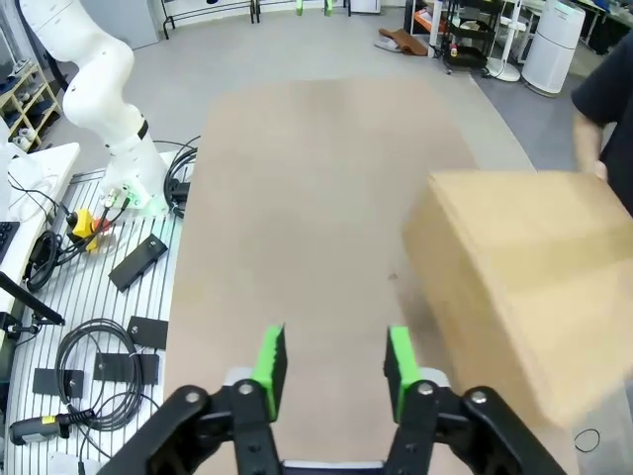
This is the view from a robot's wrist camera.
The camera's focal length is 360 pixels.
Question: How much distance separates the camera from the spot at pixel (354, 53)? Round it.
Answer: 265 cm

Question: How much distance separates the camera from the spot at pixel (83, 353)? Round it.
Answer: 62 cm

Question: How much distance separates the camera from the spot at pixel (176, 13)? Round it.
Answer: 310 cm

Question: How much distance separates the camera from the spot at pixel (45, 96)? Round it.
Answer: 236 cm

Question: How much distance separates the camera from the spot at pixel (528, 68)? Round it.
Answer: 234 cm

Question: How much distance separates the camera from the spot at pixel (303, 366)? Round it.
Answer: 47 cm

